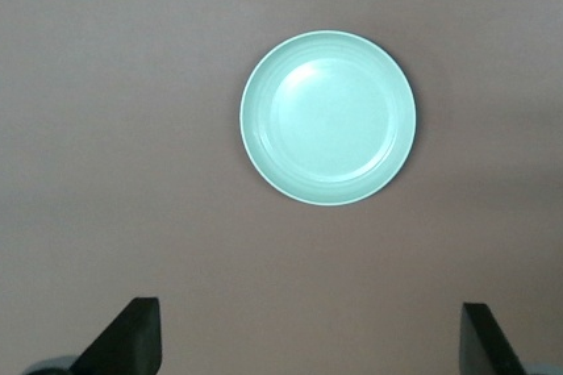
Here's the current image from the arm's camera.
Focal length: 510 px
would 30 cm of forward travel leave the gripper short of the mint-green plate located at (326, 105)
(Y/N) Y
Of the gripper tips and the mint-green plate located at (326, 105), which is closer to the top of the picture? The mint-green plate located at (326, 105) is nearer the top of the picture than the gripper tips.
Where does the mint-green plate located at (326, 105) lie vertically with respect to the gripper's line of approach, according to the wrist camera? Around 5.7 cm up, I think.
